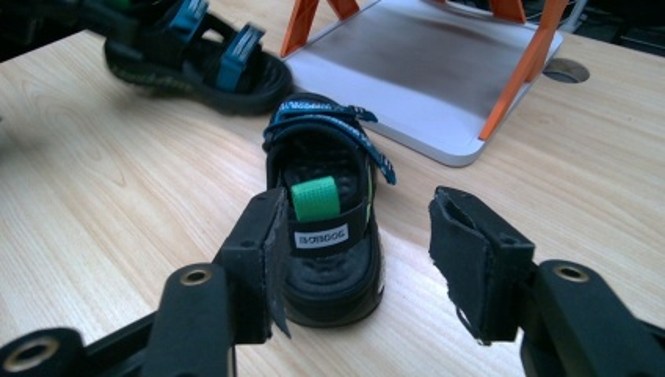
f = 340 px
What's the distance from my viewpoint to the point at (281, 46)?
About 42.5cm
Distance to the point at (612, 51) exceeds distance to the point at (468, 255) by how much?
About 30.5cm
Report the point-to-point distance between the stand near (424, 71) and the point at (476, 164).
About 12.6cm
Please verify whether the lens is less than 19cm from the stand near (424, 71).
No
